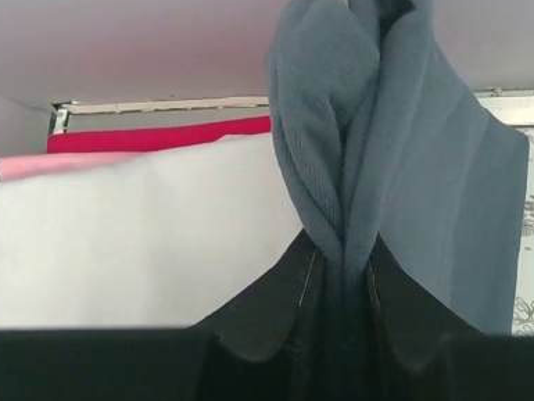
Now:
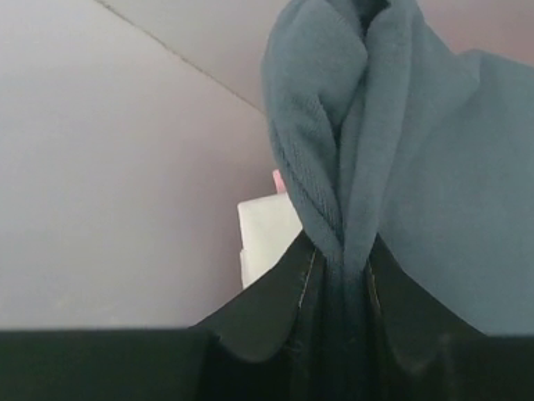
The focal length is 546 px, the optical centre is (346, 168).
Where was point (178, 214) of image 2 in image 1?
out of view
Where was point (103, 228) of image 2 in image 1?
out of view
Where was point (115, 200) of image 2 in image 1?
out of view
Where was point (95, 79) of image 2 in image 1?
out of view
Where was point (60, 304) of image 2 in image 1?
out of view
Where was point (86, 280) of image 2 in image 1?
out of view
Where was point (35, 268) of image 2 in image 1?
out of view
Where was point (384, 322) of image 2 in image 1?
on the gripper
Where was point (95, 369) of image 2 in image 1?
on the gripper
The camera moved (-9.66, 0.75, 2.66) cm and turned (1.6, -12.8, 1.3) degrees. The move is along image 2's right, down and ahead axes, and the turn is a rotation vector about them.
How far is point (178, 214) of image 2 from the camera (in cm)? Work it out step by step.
In image 1: out of view, so can't triangulate
Estimated depth ~ 33.8 cm
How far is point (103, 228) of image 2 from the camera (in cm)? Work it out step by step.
In image 1: out of view, so can't triangulate
Estimated depth ~ 28.4 cm
